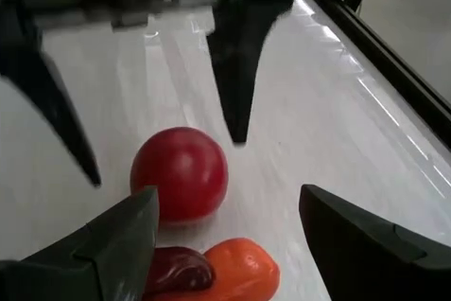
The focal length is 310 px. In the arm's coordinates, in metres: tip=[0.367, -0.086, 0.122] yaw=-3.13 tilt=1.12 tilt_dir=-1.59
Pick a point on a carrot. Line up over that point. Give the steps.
Carrot: at (247, 270)
Going straight down, the gripper lands at: (211, 281)
Error right in the picture: about 0.022 m
Error up in the picture: about 0.009 m
Picture right, in the arm's axes = (cos(yaw), sin(yaw)) = (cos(-3.13), sin(-3.13)) = (-1.000, -0.012)
Picture up, in the arm's axes = (-sin(yaw), cos(yaw)) = (0.012, -1.000)
Move = error right * picture right + error up * picture up = 0.022 * (-1.000, -0.012) + 0.009 * (0.012, -1.000) = (-0.022, -0.009) m
New position = tip + move = (0.367, -0.086) + (-0.022, -0.009) = (0.345, -0.095) m
Length of the move = sqrt((-0.022)^2 + (-0.009)^2) = 0.024 m
Lined up to begin with (within 0.02 m)? 0.024 >= 0.02, so no
